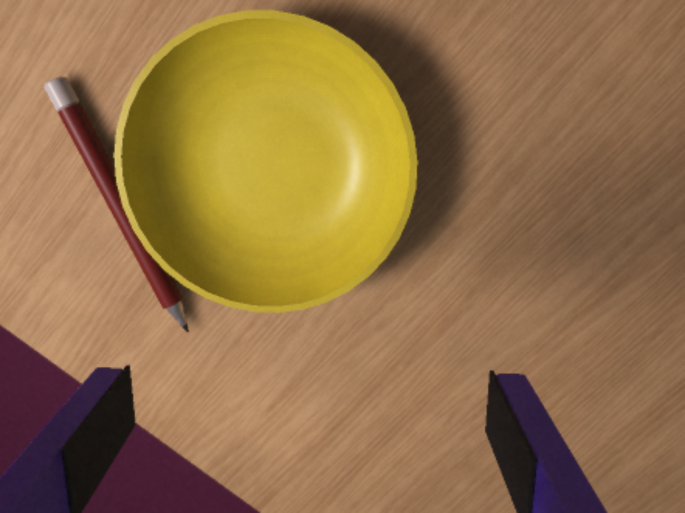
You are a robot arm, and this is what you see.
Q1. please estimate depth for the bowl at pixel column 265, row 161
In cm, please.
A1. 25.3 cm

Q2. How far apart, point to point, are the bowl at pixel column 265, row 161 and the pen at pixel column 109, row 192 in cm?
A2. 7.3 cm

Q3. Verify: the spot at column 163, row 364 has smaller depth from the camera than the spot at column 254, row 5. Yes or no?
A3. No

